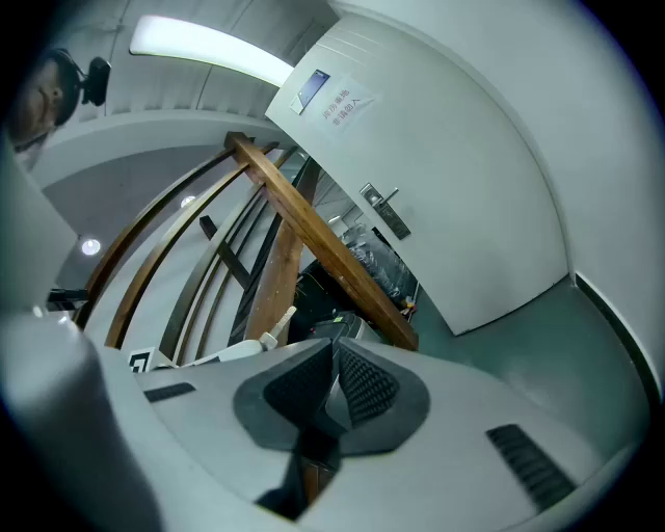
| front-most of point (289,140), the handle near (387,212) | the handle near (387,212) |
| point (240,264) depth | 203.3 centimeters |
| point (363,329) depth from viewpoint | 78.8 centimeters |
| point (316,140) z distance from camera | 76.4 centimeters |
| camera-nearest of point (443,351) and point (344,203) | point (443,351) |
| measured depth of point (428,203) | 67.9 centimeters |
